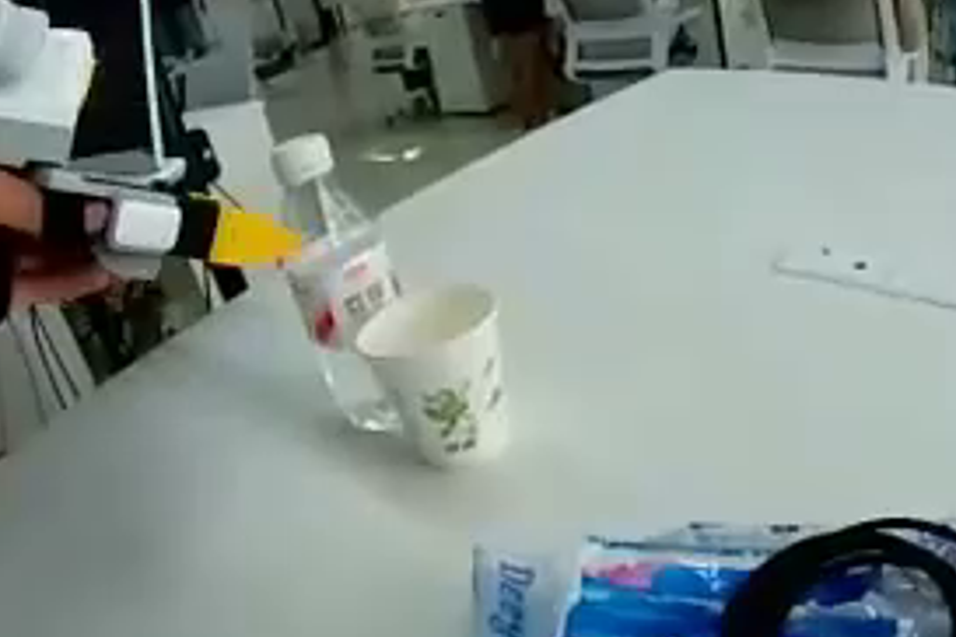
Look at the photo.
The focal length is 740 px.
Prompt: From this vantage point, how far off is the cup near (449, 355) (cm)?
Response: Around 35.0 cm

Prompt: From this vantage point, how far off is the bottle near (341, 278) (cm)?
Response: Around 38.9 cm

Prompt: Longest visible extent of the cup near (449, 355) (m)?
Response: Around 0.096 m

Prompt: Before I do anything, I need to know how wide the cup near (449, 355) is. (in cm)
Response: Around 5.7 cm

